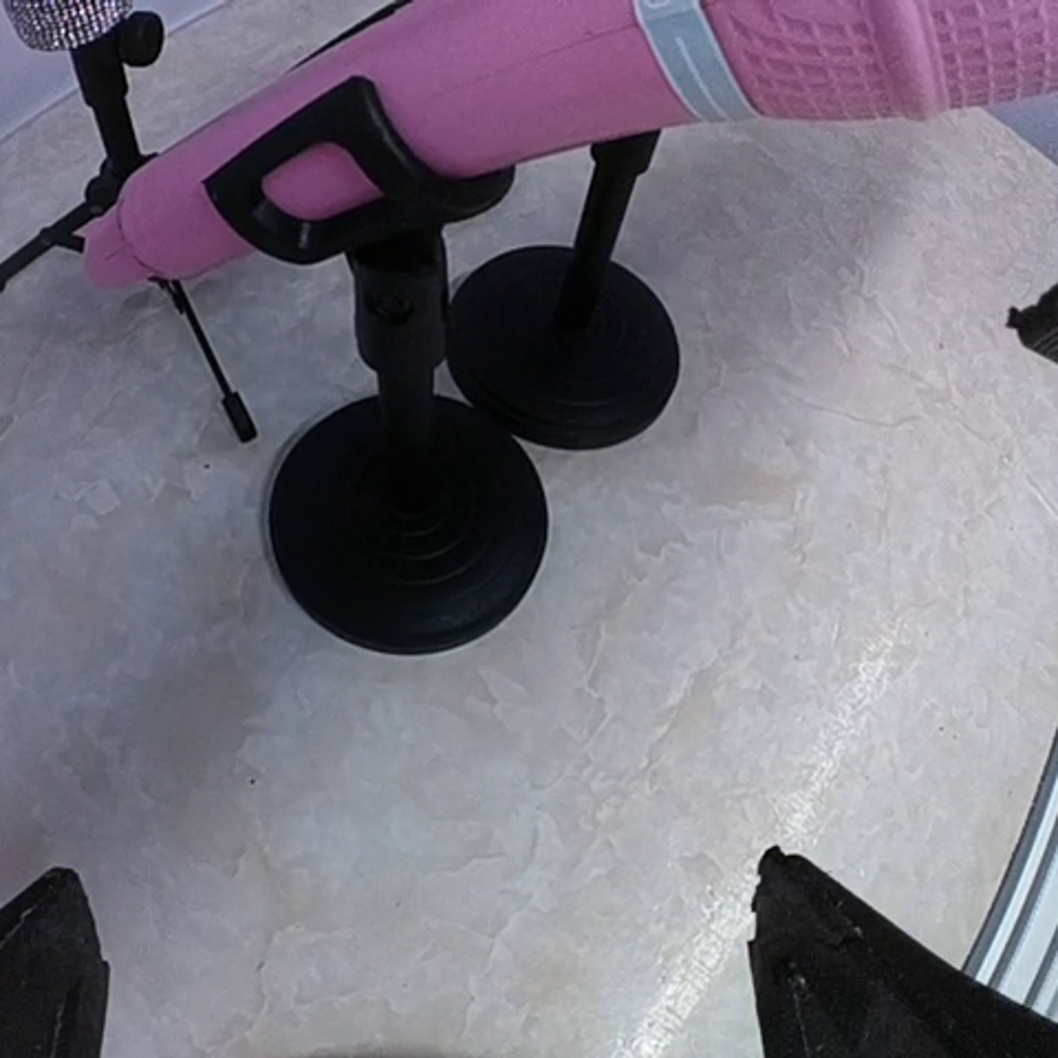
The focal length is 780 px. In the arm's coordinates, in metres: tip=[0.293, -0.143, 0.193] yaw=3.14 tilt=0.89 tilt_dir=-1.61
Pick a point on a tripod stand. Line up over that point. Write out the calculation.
Tripod stand: at (137, 42)
Going straight down, the gripper lands at: (407, 887)
Error right in the picture ≈ -0.094 m
Error up in the picture ≈ 0.264 m
Picture right, in the arm's axes = (cos(yaw), sin(yaw)) = (cos(3.14), sin(3.14)) = (-1.000, 0.002)
Picture up, in the arm's axes = (-sin(yaw), cos(yaw)) = (-0.002, -1.000)
Move = error right × picture right + error up × picture up = -0.094 × (-1.000, 0.002) + 0.264 × (-0.002, -1.000) = (0.093, -0.264) m
Goal = tip + move = (0.293, -0.143) + (0.093, -0.264) = (0.386, -0.407) m
Length of the move = √(0.093² + (-0.264)²) = 0.280 m
Lined up to begin with (within 0.02 m)? 0.280 ≥ 0.02, so no
